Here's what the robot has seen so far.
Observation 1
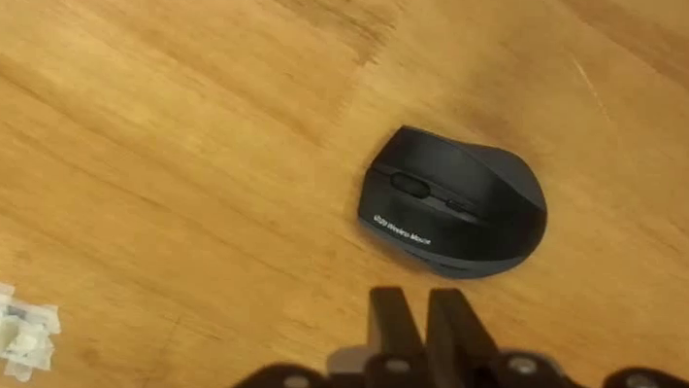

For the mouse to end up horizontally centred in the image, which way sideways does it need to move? left
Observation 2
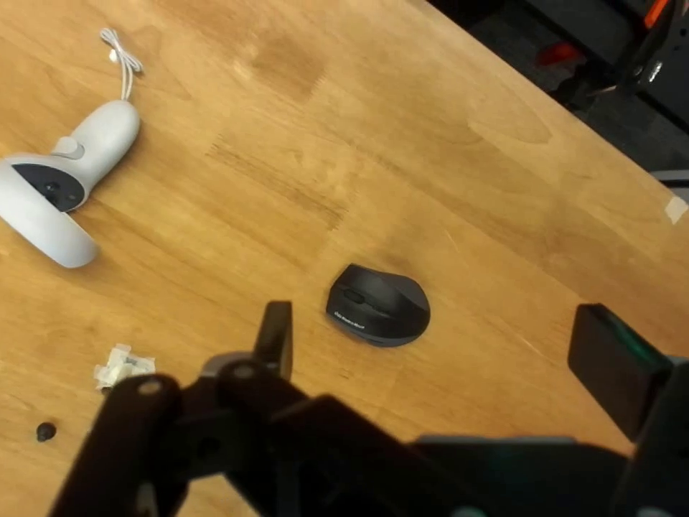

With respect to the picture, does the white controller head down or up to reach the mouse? down
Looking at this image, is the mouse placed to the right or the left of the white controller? right
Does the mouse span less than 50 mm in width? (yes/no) No.
